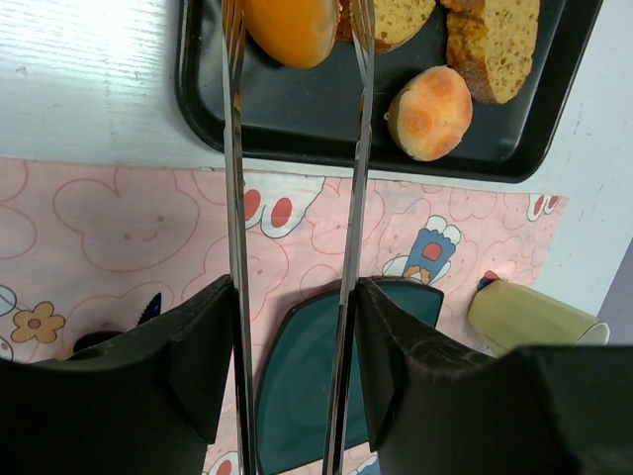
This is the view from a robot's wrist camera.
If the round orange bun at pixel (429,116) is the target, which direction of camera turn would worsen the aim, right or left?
left
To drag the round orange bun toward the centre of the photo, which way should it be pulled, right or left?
left
